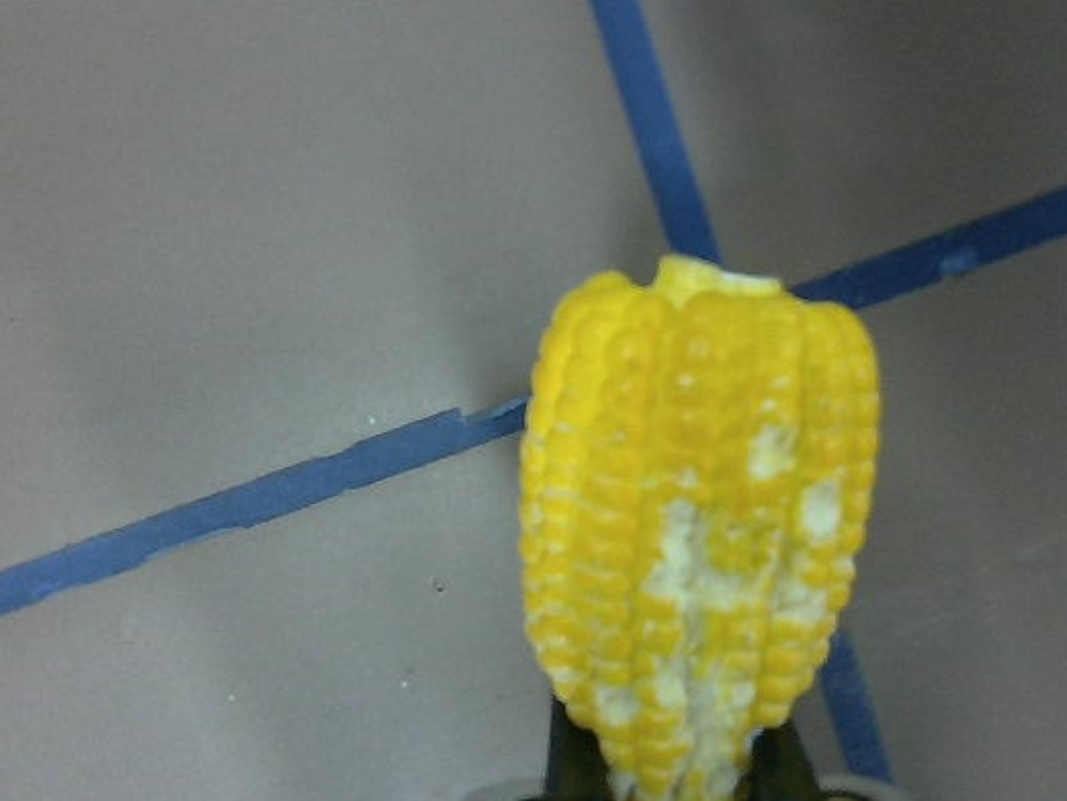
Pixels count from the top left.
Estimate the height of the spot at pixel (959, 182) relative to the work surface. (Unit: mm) 0 millimeters
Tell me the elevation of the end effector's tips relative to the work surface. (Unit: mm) 65 millimeters
